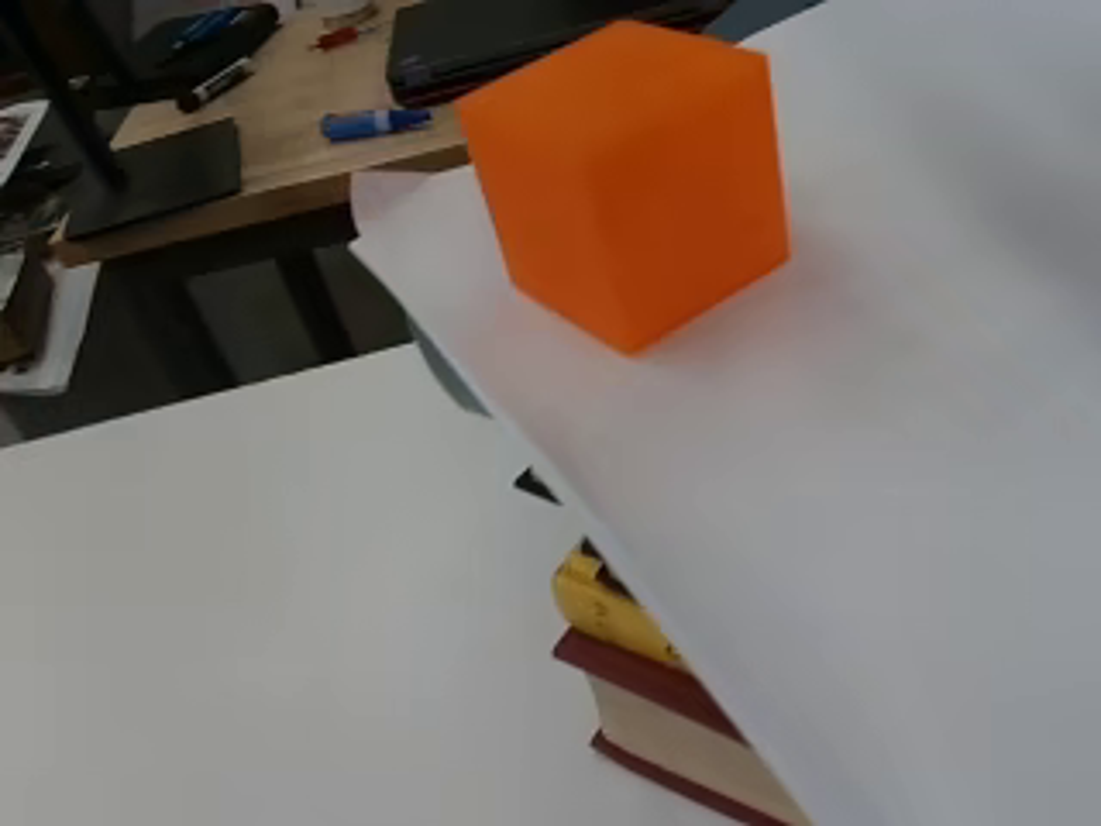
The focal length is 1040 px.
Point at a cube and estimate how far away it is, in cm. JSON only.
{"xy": [624, 170], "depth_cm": 16.7}
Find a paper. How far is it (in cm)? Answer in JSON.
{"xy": [827, 517], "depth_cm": 15.0}
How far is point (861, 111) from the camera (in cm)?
23.2
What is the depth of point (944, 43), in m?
0.25
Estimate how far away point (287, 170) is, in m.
1.01
